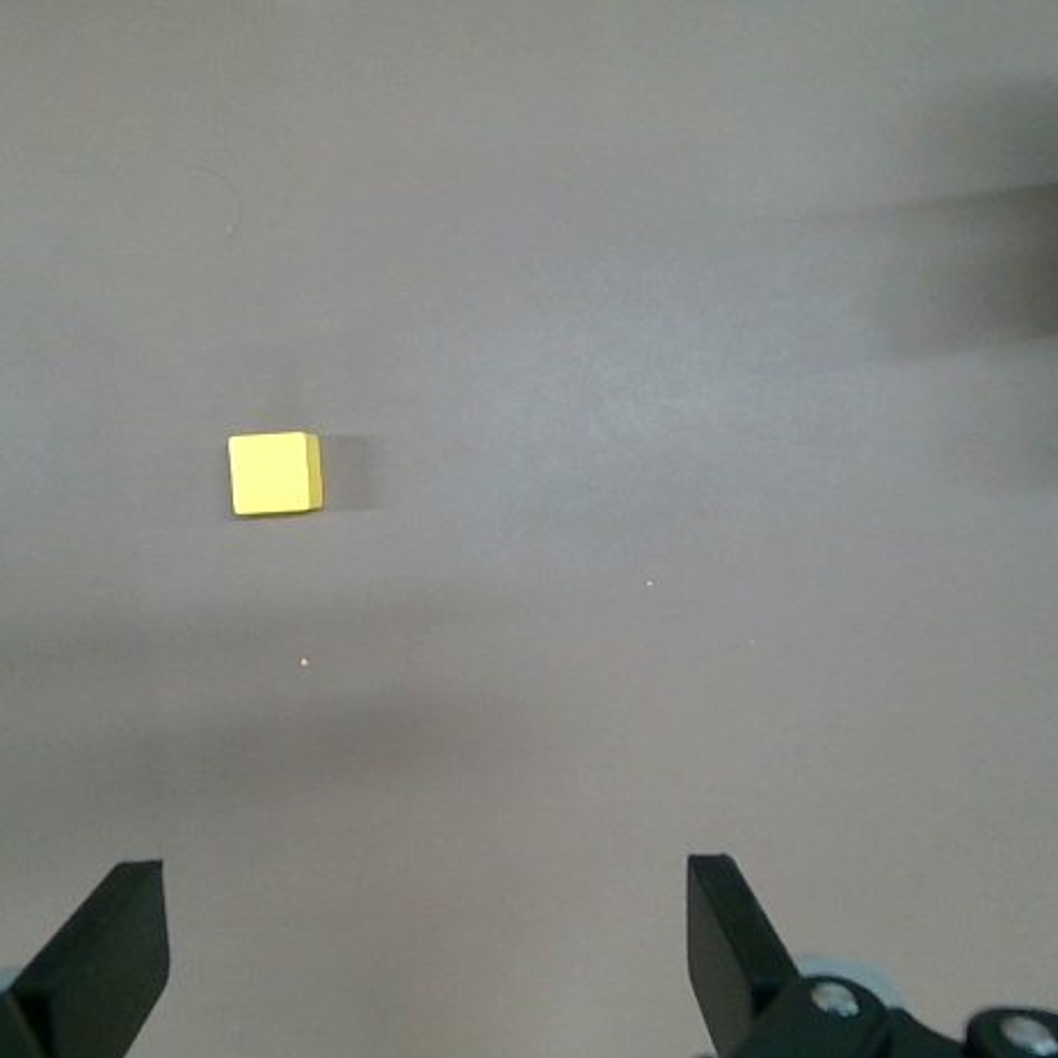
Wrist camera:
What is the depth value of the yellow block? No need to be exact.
56 cm
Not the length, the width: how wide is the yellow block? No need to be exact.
6 cm
